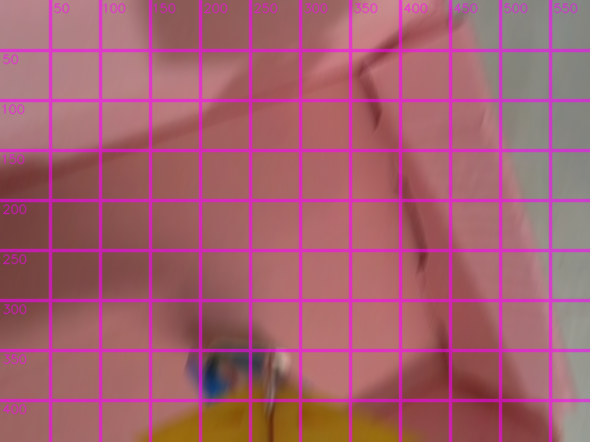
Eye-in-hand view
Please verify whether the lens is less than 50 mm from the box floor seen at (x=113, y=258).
no
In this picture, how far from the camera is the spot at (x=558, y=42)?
184 mm
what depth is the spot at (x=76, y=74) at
86 mm
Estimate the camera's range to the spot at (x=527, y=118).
181 mm
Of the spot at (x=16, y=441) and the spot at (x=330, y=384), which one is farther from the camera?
the spot at (x=330, y=384)
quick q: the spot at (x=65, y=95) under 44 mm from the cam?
no
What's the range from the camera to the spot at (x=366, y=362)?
163 mm
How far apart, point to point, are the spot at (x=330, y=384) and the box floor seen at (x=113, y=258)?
73 mm
